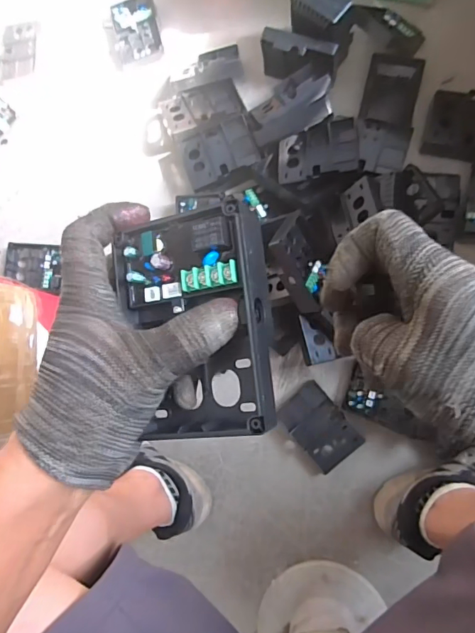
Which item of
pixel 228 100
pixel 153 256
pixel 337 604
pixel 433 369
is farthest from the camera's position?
pixel 228 100

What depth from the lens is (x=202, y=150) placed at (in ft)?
2.424

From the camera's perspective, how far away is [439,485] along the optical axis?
1.927 feet

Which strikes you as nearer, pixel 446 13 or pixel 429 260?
pixel 429 260

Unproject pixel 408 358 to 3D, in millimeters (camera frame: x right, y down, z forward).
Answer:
(81, 20, 211)

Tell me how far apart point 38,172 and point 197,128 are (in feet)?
1.061

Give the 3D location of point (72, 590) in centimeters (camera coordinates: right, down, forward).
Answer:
(-13.9, 23.1, 37.8)

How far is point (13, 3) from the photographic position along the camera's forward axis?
2.758ft

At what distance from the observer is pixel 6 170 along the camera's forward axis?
82.9 cm

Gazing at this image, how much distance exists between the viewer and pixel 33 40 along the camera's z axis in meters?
0.827

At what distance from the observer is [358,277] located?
0.253 metres

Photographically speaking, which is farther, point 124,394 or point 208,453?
point 208,453

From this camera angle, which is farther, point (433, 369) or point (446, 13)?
point (446, 13)

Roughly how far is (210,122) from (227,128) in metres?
0.029

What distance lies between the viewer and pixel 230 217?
23.8 centimetres

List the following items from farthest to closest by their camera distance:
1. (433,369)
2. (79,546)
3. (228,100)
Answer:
(228,100), (79,546), (433,369)

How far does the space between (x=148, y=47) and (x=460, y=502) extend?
0.865m

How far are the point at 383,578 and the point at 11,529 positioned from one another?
62.7 cm

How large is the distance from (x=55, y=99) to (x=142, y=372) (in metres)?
0.777

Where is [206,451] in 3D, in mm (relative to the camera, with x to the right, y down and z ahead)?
(-51, 224, 741)

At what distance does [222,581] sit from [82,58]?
938 mm

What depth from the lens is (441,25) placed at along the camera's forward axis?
2.535 ft

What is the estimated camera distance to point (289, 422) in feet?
2.285
